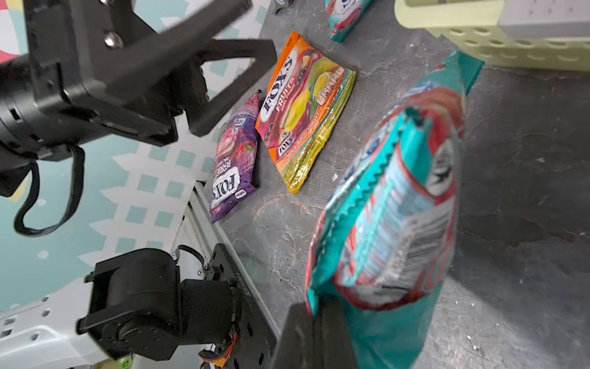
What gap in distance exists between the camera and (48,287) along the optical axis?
608 millimetres

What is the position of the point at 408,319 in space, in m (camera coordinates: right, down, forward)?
(0.032, 0.035, 0.094)

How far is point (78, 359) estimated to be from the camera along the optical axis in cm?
31.7

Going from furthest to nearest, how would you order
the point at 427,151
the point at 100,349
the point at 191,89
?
the point at 100,349 > the point at 191,89 > the point at 427,151

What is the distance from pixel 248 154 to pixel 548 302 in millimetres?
357

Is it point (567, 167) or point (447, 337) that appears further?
point (447, 337)

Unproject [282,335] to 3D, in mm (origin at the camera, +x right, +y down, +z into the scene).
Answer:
(-3, 33, 83)

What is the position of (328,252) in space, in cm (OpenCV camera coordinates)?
(0.9, 1.7, 9.0)

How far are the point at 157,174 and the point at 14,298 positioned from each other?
287 millimetres

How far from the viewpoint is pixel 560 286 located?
0.520 feet

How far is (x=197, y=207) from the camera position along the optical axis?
0.624m

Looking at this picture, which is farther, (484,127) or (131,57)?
(484,127)

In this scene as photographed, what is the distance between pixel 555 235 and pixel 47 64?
0.259 m

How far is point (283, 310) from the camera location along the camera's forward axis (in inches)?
13.32

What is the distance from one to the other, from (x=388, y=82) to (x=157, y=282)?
0.282 metres

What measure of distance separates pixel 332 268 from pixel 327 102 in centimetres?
25.2

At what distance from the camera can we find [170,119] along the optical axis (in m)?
0.199

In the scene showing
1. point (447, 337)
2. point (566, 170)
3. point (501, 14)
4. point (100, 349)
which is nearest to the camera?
point (501, 14)

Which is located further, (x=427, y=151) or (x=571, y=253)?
(x=571, y=253)

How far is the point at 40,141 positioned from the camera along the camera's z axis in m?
0.191

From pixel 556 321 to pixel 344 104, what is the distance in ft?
0.740

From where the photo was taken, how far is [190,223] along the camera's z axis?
2.069ft

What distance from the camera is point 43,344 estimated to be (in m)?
0.302
